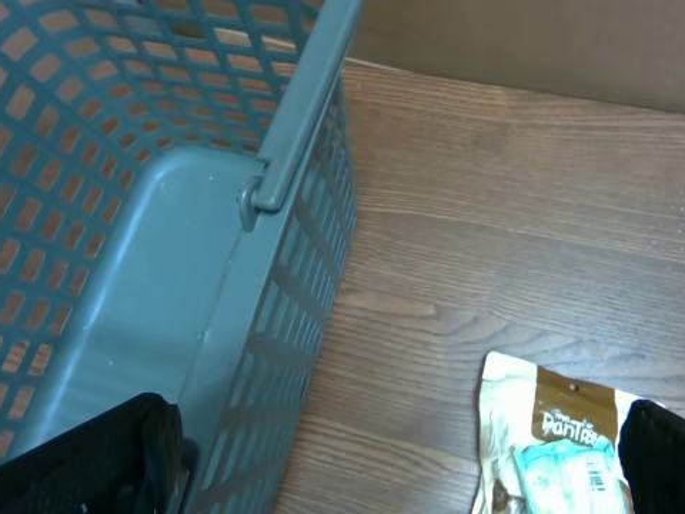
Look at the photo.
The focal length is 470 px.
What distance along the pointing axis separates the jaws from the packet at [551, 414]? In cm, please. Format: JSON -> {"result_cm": 21}
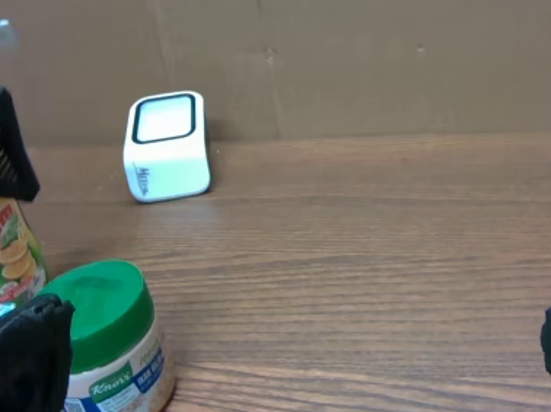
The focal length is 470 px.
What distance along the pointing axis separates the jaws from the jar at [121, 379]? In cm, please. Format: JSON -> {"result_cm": 11}
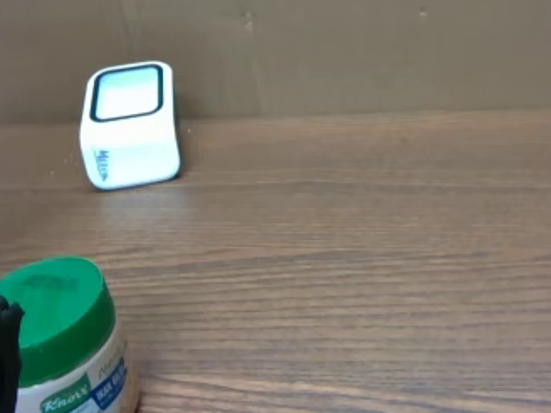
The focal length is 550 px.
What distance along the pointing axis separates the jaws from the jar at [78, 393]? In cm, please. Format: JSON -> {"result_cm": 11}
